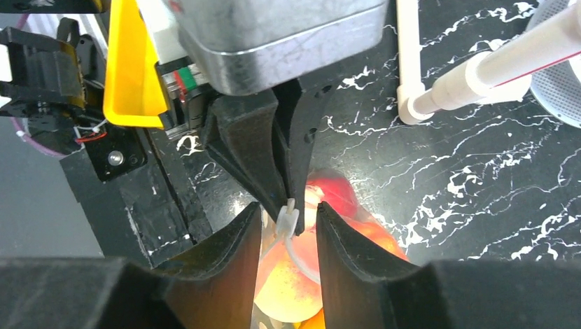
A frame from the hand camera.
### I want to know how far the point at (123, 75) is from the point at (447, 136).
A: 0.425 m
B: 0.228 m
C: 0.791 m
A

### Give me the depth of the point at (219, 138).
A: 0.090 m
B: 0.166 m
B

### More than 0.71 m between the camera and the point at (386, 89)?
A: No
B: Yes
A

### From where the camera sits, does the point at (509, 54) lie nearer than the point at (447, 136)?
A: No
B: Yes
B

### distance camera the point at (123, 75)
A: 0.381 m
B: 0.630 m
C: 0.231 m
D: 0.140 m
A

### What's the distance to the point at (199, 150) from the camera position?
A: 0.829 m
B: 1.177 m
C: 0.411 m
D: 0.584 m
C

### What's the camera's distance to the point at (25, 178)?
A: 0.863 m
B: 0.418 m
B

